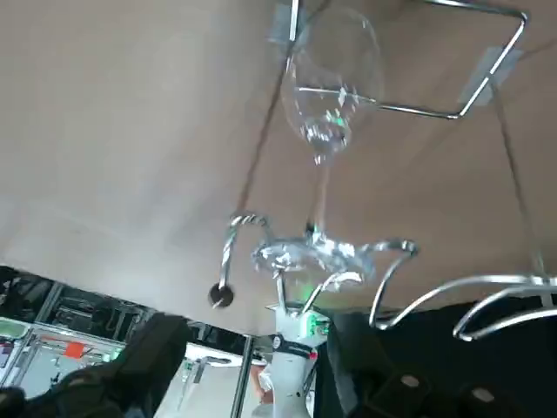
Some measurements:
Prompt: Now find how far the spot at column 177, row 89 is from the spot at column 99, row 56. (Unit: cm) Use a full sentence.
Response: distance from the spot at column 99, row 56 to the spot at column 177, row 89 is roughly 9.2 centimeters

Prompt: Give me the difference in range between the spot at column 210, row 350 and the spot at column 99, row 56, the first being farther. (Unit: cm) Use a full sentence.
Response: Relative to the spot at column 99, row 56, the spot at column 210, row 350 is further back by 286.8 centimeters.

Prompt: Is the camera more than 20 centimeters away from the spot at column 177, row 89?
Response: yes

